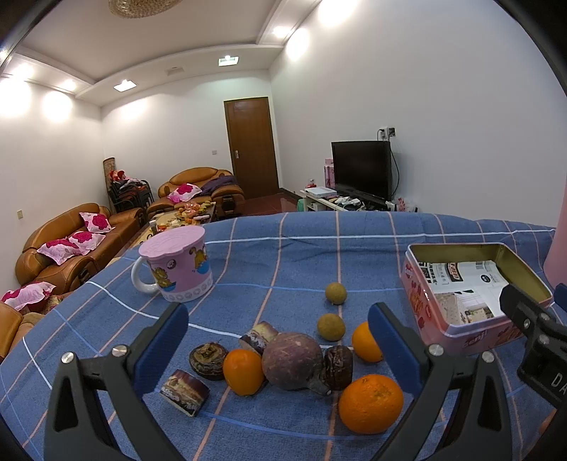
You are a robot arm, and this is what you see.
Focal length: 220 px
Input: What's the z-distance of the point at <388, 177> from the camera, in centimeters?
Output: Approximately 137.2 cm
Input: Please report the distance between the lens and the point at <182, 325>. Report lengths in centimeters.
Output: Approximately 9.5 cm
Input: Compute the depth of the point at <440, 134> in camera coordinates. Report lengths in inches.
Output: Approximately 36.7 in
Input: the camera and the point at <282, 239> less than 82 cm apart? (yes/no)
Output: Yes
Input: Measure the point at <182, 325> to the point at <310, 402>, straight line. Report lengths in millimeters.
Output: Approximately 119 mm
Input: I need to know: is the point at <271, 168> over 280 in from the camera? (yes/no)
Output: No
